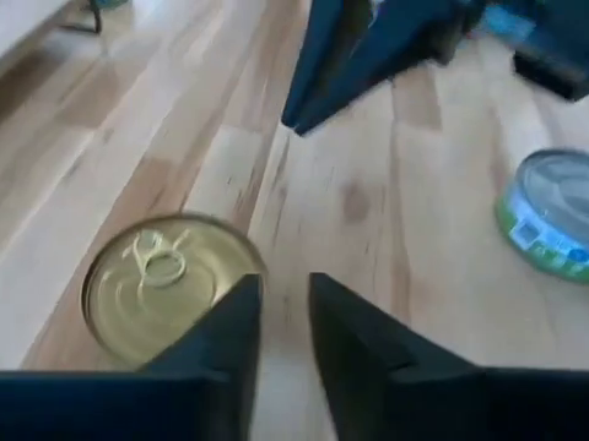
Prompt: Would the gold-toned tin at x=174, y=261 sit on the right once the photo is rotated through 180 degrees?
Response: yes

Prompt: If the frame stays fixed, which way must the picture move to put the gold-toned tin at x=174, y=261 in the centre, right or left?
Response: right

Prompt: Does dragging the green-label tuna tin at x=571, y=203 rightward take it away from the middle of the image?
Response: yes

